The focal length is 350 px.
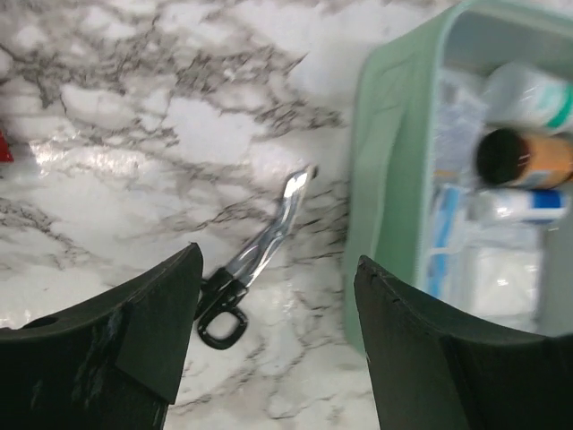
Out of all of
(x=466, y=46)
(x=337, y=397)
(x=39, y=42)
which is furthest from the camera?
(x=337, y=397)

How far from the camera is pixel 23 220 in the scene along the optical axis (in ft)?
0.661

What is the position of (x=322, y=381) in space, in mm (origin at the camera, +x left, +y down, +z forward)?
(-27, 131, 282)

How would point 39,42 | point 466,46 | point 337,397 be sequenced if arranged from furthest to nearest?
point 337,397, point 466,46, point 39,42

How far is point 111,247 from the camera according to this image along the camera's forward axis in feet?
0.718

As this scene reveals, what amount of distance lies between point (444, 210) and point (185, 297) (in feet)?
0.654

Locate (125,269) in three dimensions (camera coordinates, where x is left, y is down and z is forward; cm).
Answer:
(10.4, 3.2, 22.3)

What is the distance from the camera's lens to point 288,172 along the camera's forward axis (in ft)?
0.834

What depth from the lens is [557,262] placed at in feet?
1.088

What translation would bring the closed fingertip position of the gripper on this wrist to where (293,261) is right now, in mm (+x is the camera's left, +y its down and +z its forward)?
(-10, 12, 113)

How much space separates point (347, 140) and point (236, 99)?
0.089 m

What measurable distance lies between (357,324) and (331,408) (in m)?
0.085

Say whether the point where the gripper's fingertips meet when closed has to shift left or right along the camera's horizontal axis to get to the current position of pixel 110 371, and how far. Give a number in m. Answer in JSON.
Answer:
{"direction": "left", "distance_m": 0.035}

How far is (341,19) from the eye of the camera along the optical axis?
25.6 cm

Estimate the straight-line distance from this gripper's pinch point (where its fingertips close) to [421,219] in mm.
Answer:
96

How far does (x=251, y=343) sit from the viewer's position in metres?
0.257

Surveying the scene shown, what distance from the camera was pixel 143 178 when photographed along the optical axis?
0.221 meters

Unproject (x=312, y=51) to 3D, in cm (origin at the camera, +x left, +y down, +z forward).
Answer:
(-1.7, -12.1, 25.1)

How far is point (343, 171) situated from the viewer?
26.9 cm

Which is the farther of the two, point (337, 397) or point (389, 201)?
point (337, 397)

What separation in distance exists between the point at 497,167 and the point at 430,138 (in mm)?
127

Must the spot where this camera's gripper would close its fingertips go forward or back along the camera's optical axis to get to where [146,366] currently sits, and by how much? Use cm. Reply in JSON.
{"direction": "back", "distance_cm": 5.0}

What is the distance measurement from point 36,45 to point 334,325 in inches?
10.61

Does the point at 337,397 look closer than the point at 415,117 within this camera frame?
No

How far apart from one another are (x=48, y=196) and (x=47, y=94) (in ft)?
0.192

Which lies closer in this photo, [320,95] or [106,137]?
[106,137]

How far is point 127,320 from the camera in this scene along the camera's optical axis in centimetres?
8.8
